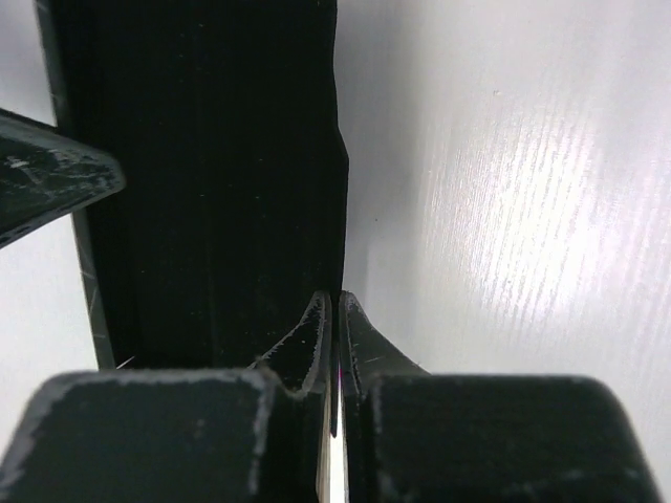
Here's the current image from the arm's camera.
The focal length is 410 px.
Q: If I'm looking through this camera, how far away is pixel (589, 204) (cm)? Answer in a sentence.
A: Pixel (589, 204) has a depth from the camera of 15.3cm.
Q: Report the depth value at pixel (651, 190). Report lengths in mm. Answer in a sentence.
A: Along the camera's viewing axis, pixel (651, 190) is 147mm out.
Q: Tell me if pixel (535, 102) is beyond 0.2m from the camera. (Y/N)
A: N
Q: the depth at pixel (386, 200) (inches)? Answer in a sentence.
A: Pixel (386, 200) sits 6.6in from the camera.
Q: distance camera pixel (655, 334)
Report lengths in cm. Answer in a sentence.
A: In camera coordinates, pixel (655, 334) has a depth of 16.0cm.
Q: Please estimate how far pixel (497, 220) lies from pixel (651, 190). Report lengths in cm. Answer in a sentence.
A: The distance of pixel (497, 220) from pixel (651, 190) is about 5.3cm.
